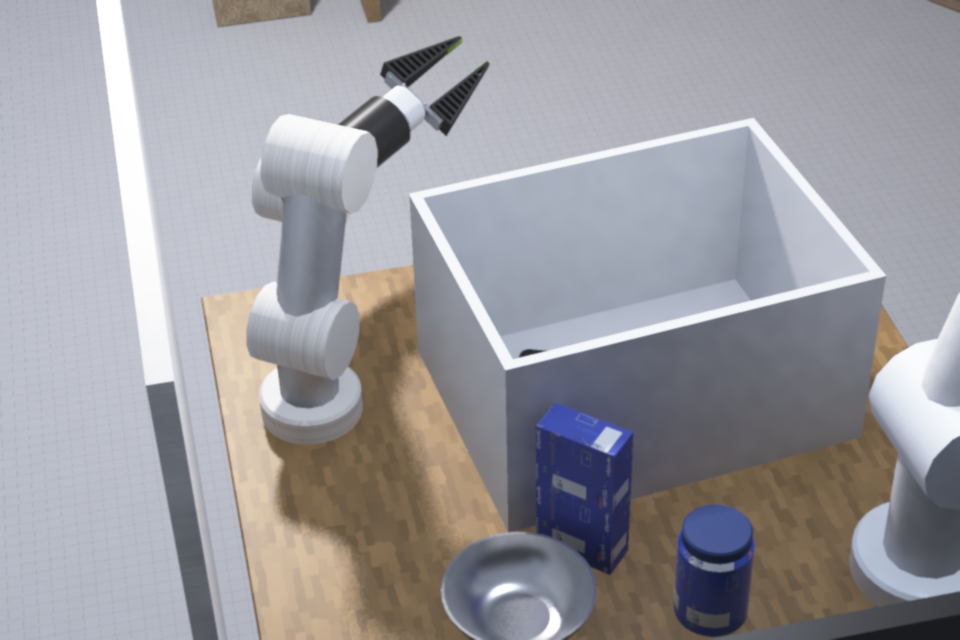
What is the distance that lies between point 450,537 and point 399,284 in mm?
416

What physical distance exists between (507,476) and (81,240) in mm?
2107

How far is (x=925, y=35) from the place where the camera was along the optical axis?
13.951 ft

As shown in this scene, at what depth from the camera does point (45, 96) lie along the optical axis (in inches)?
162.78

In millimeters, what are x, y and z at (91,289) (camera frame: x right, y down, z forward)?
(-761, -60, 3596)

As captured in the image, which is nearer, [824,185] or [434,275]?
[434,275]

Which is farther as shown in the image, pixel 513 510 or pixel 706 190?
pixel 706 190

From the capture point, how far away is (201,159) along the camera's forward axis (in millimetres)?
3930

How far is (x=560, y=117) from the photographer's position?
4024mm

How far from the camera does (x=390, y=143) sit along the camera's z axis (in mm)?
2113

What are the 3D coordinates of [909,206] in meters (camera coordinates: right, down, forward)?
(0.876, -0.232, 3.746)

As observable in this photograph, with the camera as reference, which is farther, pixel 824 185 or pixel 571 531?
pixel 824 185

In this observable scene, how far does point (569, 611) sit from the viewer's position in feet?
5.791

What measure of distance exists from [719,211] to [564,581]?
0.519 meters

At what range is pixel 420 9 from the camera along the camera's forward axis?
14.413ft

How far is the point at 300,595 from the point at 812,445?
56.1 cm

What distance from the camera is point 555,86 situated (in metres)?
4.120

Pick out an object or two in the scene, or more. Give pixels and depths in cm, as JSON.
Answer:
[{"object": "box", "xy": [584, 485], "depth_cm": 175.5}]
